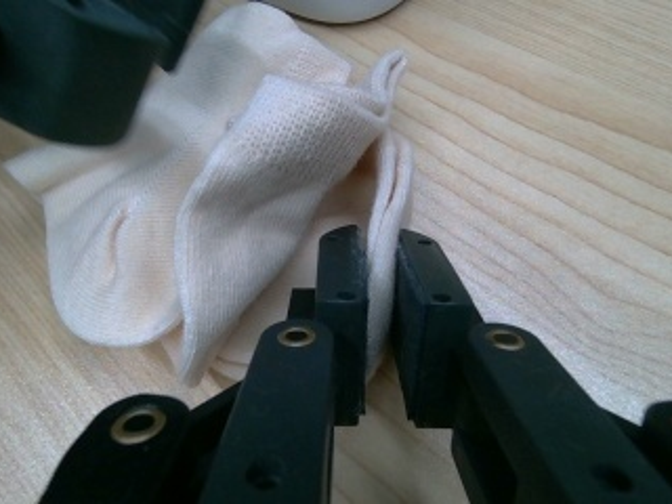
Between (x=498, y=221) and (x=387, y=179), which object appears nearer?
(x=387, y=179)

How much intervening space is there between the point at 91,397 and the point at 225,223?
0.06 metres

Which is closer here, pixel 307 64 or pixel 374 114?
pixel 374 114

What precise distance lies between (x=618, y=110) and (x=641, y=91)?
0.039ft

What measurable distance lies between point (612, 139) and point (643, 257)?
0.04 metres

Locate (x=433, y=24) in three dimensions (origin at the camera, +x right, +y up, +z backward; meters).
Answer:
(0.035, 0.082, -0.162)

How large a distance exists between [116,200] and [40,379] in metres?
0.05

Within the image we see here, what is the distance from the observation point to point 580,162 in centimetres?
12.9

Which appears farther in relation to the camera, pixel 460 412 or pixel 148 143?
pixel 148 143

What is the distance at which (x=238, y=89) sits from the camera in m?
0.11

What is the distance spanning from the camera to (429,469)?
3.71 inches

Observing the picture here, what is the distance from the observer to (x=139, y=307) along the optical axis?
89 mm

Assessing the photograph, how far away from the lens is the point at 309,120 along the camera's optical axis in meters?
0.07

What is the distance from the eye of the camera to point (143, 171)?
3.86 inches

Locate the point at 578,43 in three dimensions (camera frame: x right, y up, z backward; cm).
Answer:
(8.2, 7.0, -15.2)

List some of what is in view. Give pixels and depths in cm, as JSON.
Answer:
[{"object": "pale sock", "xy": [240, 198], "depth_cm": 7.8}]

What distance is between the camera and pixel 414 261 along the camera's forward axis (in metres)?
0.08

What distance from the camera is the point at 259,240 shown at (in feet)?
0.28
